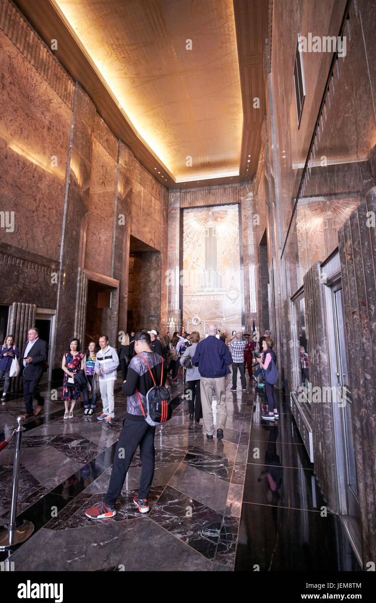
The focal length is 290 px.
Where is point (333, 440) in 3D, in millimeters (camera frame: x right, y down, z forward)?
(1340, 1280, 2711)

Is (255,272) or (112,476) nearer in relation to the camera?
(112,476)

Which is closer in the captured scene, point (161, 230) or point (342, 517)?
point (342, 517)

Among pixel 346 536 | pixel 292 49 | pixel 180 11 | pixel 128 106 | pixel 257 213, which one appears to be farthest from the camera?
pixel 257 213

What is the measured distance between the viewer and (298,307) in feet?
17.6

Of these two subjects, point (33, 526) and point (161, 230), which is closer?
point (33, 526)

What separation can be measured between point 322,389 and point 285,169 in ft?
17.5

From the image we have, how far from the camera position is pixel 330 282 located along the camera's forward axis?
2.75 metres

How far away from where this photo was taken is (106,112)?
1293cm

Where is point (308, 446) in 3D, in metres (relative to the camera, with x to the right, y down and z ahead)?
(1.50, 1.80, 3.67)

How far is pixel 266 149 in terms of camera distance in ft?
39.4

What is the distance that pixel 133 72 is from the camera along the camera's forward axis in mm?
12045

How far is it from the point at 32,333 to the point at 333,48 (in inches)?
232

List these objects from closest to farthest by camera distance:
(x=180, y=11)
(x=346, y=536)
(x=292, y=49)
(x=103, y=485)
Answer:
(x=346, y=536) → (x=103, y=485) → (x=292, y=49) → (x=180, y=11)

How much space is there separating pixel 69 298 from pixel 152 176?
11.5m

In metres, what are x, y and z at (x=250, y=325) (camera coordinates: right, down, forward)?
(3.88, 1.47, 18.26)

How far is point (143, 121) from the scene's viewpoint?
15024mm

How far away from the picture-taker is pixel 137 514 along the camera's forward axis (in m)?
2.56

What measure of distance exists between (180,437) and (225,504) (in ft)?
6.39

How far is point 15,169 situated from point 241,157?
11.9 m

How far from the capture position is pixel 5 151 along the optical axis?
7.81m

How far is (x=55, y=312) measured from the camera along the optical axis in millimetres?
9753

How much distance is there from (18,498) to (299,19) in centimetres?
672
